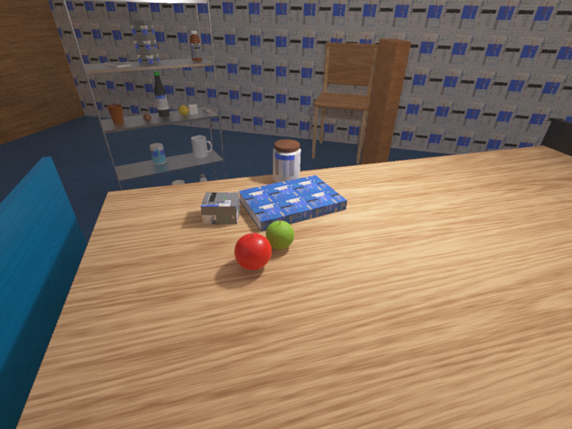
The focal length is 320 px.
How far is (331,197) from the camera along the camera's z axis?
2.846 feet

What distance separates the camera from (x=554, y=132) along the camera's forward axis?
1.26 meters

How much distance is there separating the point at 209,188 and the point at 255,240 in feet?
1.28

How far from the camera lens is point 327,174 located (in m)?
1.05

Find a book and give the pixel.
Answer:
[291,201]

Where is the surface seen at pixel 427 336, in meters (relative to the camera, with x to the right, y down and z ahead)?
(0.237, 0.204, 0.538)

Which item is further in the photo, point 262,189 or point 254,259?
point 262,189

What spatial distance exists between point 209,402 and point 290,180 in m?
0.63

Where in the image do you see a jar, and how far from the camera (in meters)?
[286, 160], 0.937 meters

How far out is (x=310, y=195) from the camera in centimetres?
87.6

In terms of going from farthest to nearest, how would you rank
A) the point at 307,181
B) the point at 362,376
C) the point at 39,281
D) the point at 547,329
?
the point at 307,181 → the point at 39,281 → the point at 547,329 → the point at 362,376

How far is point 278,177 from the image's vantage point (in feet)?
3.20

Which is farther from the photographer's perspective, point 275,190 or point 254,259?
point 275,190

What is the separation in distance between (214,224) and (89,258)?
27.8 cm

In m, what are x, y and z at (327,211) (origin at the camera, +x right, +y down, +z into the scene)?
(0.108, -0.008, 0.844)

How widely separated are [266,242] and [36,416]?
0.42 meters

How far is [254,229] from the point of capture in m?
0.79

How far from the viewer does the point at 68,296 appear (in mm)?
601

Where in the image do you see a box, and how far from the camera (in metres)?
(220, 208), 0.779 metres

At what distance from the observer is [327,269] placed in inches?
26.49
